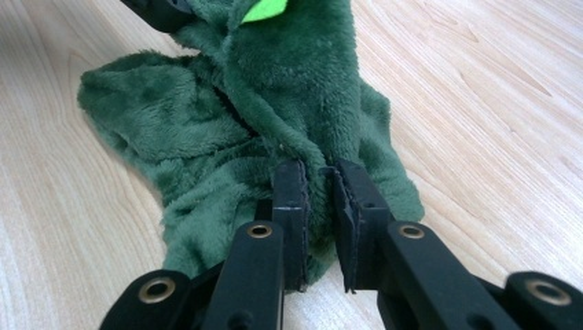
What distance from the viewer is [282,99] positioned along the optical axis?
0.101 metres

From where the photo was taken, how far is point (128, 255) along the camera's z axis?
0.136 m

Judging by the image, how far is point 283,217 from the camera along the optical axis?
2.90 inches

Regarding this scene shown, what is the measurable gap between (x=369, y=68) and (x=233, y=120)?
0.121 m

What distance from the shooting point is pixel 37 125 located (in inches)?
6.37

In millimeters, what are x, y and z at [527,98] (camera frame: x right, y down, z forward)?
(183, -51, 230)

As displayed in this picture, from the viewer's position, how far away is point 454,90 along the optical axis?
223 millimetres

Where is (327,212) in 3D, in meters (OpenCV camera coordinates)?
(0.011, 0.015, 0.092)

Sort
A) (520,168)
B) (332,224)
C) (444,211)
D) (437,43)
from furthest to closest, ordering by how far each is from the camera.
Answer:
(437,43)
(520,168)
(444,211)
(332,224)

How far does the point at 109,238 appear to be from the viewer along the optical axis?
13.9 centimetres

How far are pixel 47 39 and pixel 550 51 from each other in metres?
0.397

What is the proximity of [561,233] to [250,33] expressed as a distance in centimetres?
20.6

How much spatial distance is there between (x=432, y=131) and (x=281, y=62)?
14.1 cm

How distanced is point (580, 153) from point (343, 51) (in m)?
0.219

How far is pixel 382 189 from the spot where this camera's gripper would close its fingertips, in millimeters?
31

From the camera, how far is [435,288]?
2.06 inches

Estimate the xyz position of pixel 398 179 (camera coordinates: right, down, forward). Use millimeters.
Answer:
(46, 6, 128)

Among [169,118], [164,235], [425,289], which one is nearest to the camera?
[425,289]

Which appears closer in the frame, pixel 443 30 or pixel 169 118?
pixel 169 118

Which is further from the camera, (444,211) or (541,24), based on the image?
(541,24)

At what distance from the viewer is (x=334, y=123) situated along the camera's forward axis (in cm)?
9.8

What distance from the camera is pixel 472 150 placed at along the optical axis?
0.196m

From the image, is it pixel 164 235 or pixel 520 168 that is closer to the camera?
pixel 164 235

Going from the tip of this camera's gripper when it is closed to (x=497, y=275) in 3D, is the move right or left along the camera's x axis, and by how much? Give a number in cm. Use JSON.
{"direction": "right", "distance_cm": 10.0}

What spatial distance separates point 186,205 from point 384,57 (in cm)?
19.1

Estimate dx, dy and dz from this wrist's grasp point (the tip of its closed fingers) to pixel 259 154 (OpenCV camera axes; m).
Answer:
(-0.025, -0.011, 0.036)

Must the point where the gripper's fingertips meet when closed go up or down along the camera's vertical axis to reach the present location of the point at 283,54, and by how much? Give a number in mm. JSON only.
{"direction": "up", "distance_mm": 43}
